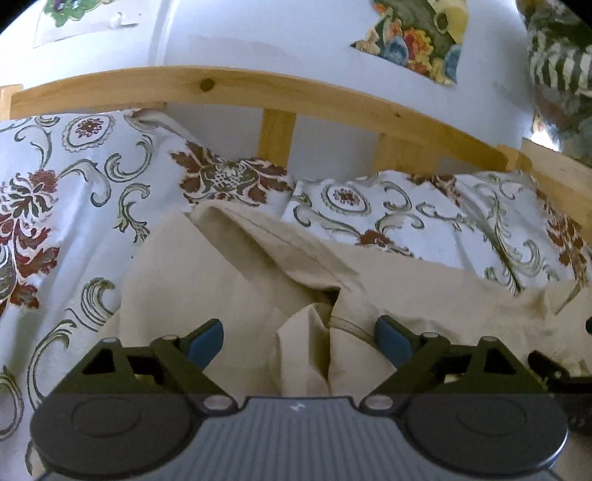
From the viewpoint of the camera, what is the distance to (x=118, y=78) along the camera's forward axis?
26.2cm

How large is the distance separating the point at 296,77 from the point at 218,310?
32.7cm

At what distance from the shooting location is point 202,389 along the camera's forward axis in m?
0.07

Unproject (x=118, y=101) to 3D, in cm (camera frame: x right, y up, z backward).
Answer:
(-25.2, 21.7, -27.7)

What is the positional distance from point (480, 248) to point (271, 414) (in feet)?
1.03

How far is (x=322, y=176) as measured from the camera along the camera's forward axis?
0.41m

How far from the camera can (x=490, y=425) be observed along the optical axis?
42 millimetres

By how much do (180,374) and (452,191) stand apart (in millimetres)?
407

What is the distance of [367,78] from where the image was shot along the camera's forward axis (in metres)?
0.39

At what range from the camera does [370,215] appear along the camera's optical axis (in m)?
0.32

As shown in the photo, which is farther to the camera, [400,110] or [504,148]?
[504,148]

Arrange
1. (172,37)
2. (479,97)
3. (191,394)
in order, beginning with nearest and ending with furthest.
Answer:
(191,394) < (172,37) < (479,97)

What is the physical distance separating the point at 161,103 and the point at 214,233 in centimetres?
25.1

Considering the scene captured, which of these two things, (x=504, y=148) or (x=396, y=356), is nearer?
(x=396, y=356)

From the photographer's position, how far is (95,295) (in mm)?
162

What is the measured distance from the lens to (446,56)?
378 millimetres

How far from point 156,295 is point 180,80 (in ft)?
1.00

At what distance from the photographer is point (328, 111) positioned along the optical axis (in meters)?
0.36

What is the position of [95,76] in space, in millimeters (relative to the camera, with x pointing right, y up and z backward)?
(-295, 261, -248)

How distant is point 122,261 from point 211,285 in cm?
9.1

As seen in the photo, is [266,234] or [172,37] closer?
[266,234]

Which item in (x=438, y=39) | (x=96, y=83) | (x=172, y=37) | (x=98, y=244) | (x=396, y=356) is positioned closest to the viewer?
(x=396, y=356)

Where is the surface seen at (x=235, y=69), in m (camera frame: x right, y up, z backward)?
(-0.087, 0.254, -0.305)
